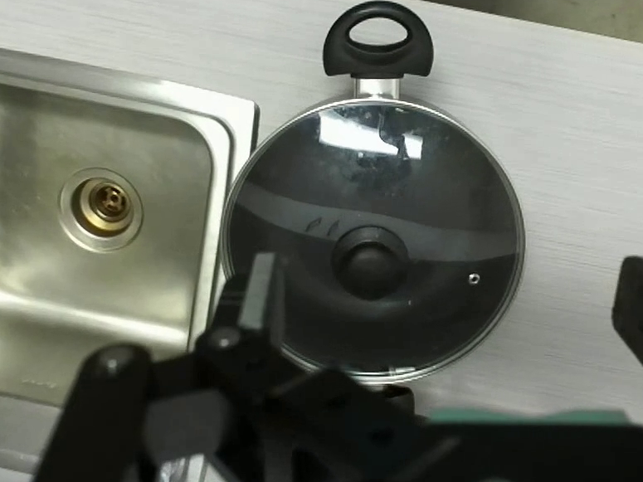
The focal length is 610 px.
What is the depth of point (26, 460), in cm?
75.2
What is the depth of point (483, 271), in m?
0.49
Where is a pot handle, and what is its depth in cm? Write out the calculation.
Pixel: (362, 60)
Endpoints: (326, 39), (431, 39)
Size in pixels = 431 - 326 = 105 px
Actual size ≈ 7.7 cm
Distance from the camera = focal length · actual size / size in pixels = 610 · 7.7 / 105 = 44.7 cm
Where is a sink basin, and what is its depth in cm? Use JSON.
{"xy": [31, 192], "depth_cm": 85.0}
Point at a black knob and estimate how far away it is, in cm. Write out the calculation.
Pixel: (370, 257)
Endpoints: (337, 279), (404, 245)
Size in pixels = √((404 - 337)² + (279 - 245)²) = 75 px
Actual size ≈ 5.7 cm
Distance from the camera = focal length · actual size / size in pixels = 610 · 5.7 / 75 = 46.4 cm
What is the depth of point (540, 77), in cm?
55.2
